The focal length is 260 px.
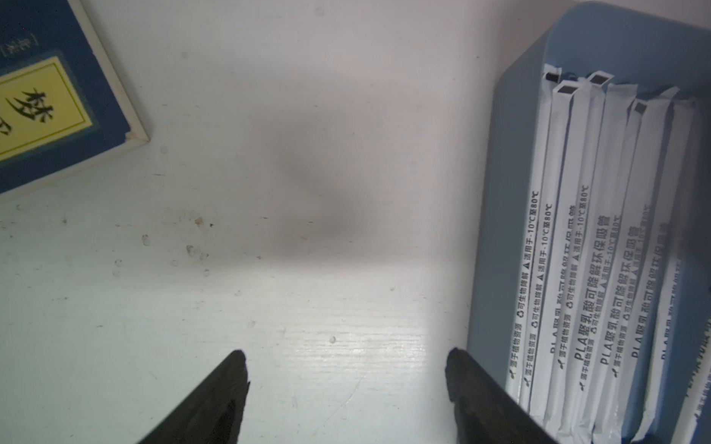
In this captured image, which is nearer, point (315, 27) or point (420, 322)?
point (315, 27)

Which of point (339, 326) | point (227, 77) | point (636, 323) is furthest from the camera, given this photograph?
point (636, 323)

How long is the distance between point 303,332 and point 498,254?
11.9 cm

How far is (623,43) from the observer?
13.9 cm

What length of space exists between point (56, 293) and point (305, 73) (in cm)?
16.6

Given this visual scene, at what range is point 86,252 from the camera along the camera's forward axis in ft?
0.42

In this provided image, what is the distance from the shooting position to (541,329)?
16.9cm

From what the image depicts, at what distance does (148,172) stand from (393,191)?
0.13 metres

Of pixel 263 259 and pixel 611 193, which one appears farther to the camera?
pixel 611 193

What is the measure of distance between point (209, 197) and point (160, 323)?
70mm

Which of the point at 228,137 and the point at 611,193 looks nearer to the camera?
the point at 228,137

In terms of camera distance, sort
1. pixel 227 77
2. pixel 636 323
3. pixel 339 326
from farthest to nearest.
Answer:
1. pixel 636 323
2. pixel 339 326
3. pixel 227 77

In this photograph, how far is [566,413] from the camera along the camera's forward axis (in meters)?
0.17

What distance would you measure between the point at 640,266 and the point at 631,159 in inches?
2.81

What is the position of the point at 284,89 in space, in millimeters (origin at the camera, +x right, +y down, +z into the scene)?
(-38, -67, 138)

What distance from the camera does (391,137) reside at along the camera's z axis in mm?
149

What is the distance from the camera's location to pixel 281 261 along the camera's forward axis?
14.6 cm

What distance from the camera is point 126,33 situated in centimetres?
12.4

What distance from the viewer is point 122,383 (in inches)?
5.42

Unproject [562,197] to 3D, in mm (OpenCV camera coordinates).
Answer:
(132, -14, 163)

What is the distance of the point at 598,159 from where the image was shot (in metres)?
0.17

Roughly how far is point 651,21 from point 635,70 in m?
0.04

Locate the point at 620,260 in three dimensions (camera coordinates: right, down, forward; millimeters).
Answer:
(181, 25, 175)
